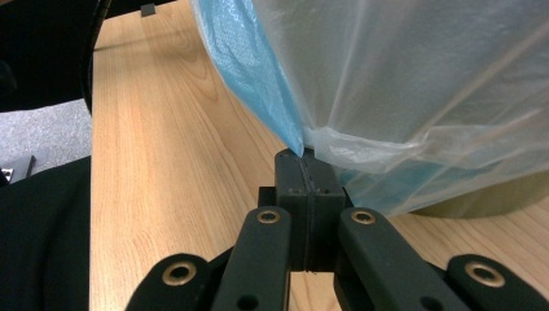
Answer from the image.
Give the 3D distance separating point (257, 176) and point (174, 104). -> Around 0.112 m, point to point.
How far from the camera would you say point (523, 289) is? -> Approximately 0.049 m.
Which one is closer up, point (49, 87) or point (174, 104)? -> Point (174, 104) is closest.
